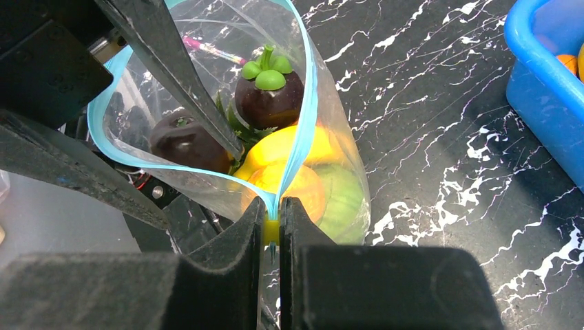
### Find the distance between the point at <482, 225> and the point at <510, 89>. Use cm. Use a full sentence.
Measured point to point, the point at <482, 225> and the point at <510, 89> are 15.3 cm apart.

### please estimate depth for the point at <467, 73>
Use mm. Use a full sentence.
The point at <467, 73> appears at a camera distance of 371 mm.

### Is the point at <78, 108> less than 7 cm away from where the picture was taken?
no

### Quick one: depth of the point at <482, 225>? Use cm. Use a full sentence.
Measured from the camera, the point at <482, 225> is 32.6 cm away.

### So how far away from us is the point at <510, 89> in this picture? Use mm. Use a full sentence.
In this image, the depth of the point at <510, 89> is roughly 325 mm.

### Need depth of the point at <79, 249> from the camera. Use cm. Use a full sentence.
The camera sees the point at <79, 249> at a depth of 50.1 cm.

